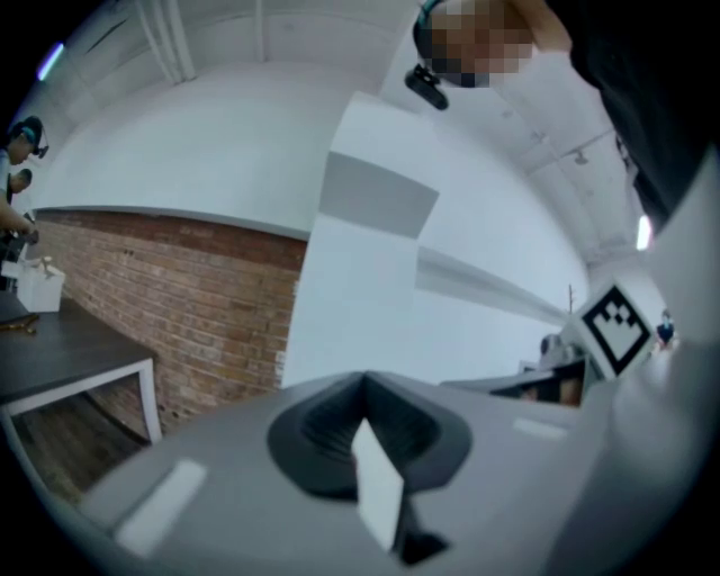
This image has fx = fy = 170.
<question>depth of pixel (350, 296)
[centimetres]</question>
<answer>54.1</answer>
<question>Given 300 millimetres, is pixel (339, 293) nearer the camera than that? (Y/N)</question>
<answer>N.</answer>
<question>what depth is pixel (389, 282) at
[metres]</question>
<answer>0.580</answer>
